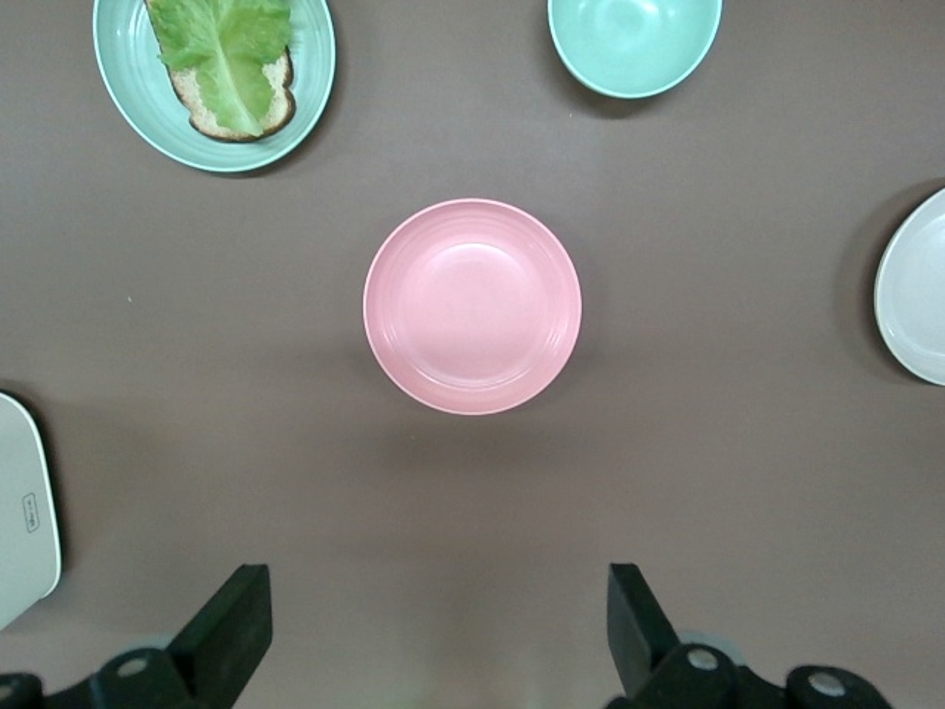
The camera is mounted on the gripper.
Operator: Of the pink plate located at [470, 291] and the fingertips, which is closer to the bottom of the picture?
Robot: the fingertips
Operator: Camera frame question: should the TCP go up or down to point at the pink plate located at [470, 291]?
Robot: up
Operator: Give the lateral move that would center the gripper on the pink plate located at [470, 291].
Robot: right 3 millimeters
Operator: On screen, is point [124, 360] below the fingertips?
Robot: no
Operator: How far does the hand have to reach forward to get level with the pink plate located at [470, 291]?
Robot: 382 millimeters
